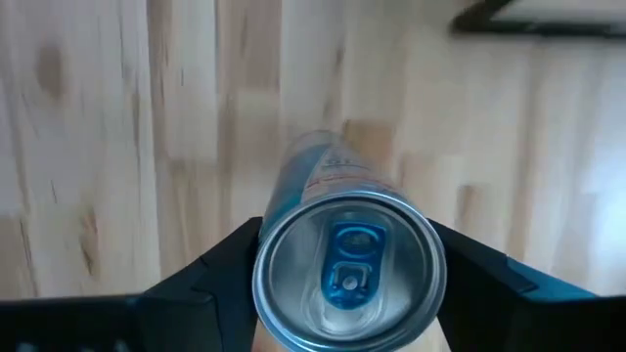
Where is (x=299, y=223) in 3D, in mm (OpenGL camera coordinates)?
(-5, -12, -81)

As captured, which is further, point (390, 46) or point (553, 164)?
point (553, 164)

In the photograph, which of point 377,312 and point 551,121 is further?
point 551,121

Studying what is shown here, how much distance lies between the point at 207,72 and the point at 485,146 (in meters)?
0.206

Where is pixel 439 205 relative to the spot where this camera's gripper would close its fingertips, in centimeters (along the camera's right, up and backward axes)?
(8.1, -0.4, -13.2)

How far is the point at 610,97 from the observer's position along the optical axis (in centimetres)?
23.3

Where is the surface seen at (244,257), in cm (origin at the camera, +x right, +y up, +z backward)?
(-1.8, -1.9, -7.5)

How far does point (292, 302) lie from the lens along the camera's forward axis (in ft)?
0.277

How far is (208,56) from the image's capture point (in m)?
0.213

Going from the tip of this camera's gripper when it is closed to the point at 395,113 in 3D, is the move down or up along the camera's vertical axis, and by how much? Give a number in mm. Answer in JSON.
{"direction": "up", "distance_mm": 63}

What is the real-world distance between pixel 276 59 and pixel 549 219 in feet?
0.792

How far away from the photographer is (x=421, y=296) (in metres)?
0.085

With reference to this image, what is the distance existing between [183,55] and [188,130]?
0.050 metres

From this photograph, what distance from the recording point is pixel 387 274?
0.280 ft

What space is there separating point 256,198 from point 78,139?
12.9 centimetres

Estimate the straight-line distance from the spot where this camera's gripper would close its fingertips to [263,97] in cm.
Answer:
14.1

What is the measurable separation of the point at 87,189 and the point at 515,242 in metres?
0.324

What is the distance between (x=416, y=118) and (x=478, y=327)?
0.179 meters

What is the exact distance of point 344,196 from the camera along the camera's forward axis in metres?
0.080

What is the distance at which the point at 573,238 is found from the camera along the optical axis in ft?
0.826

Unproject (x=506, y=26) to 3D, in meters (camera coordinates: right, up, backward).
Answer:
(0.117, 0.094, -0.196)

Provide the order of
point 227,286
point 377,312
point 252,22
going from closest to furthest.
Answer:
point 227,286 < point 377,312 < point 252,22

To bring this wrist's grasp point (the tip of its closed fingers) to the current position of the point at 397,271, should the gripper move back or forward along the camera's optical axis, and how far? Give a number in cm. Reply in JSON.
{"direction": "back", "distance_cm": 2.4}

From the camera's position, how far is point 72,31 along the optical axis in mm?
206

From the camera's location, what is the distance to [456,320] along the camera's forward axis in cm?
7.9

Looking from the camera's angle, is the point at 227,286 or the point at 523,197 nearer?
the point at 227,286

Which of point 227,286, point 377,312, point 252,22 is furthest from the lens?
point 252,22
